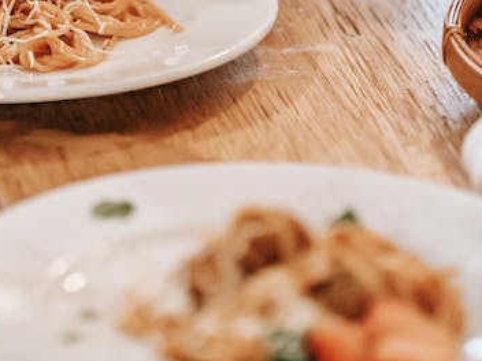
Question: Distance of the cooked pasta dish at (310, 312) from the lens?
Options: 163.8 cm | 238.8 cm | 348.1 cm | 112.4 cm
Answer: 112.4 cm

Question: Distance of pixel (323, 290) from the lens?
Options: 244.3 cm | 112.7 cm
Answer: 112.7 cm

Question: Distance of pixel (437, 134) from the lens?
Options: 130.7 cm | 282.3 cm | 609.5 cm
Answer: 130.7 cm

Question: Distance of pixel (378, 110) from the lens?
Options: 74.8 cm | 133.2 cm
Answer: 133.2 cm

Question: Distance of pixel (117, 278) from the lens?
Options: 55.8 cm | 241.7 cm | 26.8 cm | 116.2 cm
Answer: 116.2 cm

Question: What's the straight distance from pixel (437, 134) over to the cooked pasta dish at (310, 312)?
Options: 20.5 cm | 13.4 cm
Answer: 20.5 cm

Question: Straight-line distance, pixel (117, 278) to pixel (323, 290)?
Options: 4.3 cm | 9.0 cm
Answer: 9.0 cm

